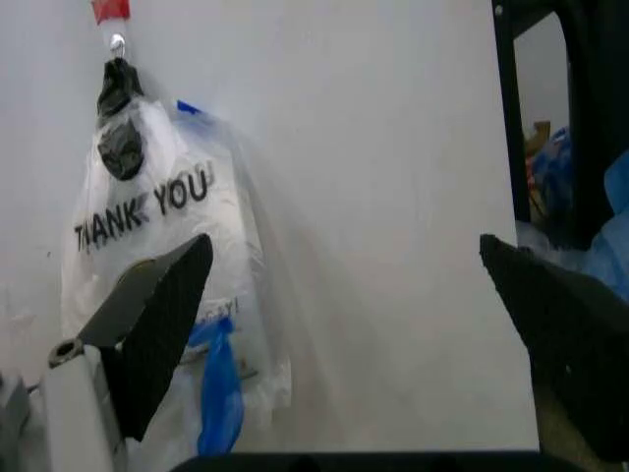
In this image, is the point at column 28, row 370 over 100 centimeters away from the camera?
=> no
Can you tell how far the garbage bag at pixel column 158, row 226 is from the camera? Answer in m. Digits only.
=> 0.443
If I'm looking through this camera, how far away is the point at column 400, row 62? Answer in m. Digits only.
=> 0.419
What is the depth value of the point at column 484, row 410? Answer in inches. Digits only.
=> 18.5
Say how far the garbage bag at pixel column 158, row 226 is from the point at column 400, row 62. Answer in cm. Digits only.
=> 36.8
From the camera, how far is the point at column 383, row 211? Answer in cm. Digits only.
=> 45.1
